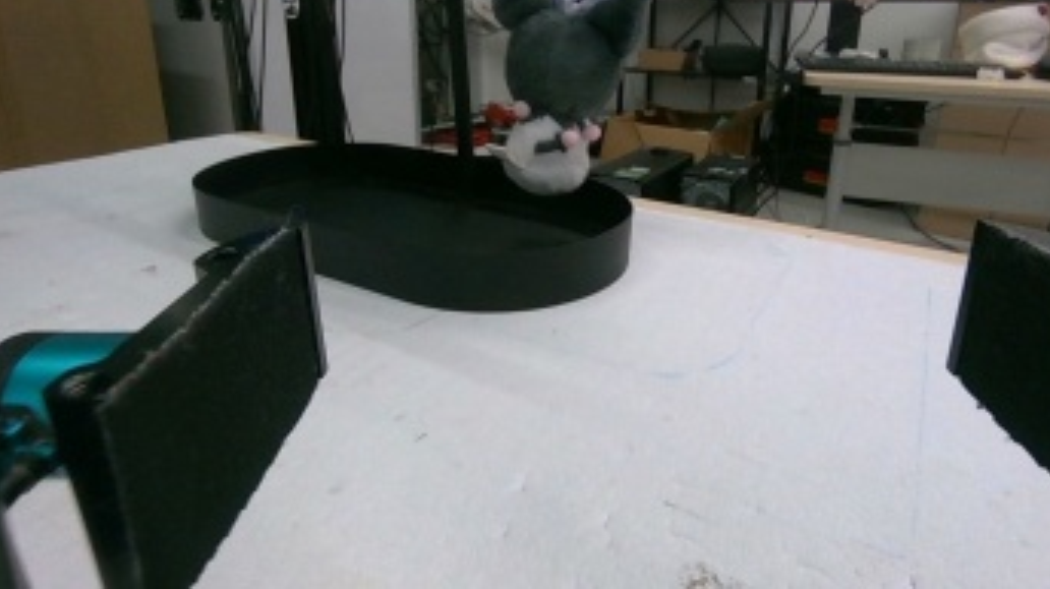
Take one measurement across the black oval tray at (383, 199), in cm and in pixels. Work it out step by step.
Physical size ≈ 25.0 cm
Edge pixels: (197, 199), (627, 253)
Apparent size = sqrt((627 - 197)^2 + (253 - 199)^2) = 433 px
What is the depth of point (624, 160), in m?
1.85
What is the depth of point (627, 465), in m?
0.21
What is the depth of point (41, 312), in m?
0.30
